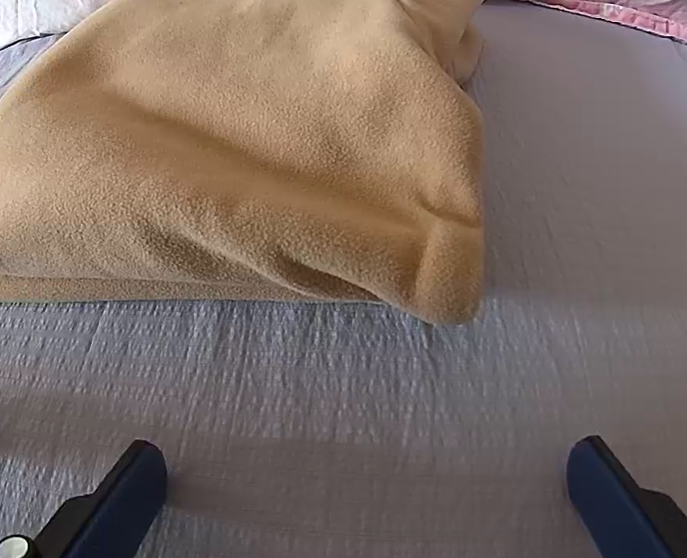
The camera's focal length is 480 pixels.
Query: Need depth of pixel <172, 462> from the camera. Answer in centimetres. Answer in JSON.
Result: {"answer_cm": 11.3}
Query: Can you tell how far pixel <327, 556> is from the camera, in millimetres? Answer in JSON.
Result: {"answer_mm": 98}
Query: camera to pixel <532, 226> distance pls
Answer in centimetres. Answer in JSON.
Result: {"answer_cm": 16.0}
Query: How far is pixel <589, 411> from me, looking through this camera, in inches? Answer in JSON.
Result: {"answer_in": 4.6}
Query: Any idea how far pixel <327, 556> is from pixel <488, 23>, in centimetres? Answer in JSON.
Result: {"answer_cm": 31.1}
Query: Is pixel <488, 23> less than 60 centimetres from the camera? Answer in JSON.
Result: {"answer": true}
